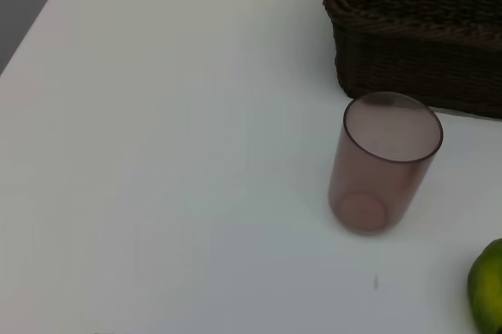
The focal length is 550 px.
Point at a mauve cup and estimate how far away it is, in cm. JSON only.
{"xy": [391, 139], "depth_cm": 40.6}
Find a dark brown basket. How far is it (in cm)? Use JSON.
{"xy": [494, 54], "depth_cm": 45.9}
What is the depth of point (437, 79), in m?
0.491
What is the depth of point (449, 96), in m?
0.510
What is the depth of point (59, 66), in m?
0.508
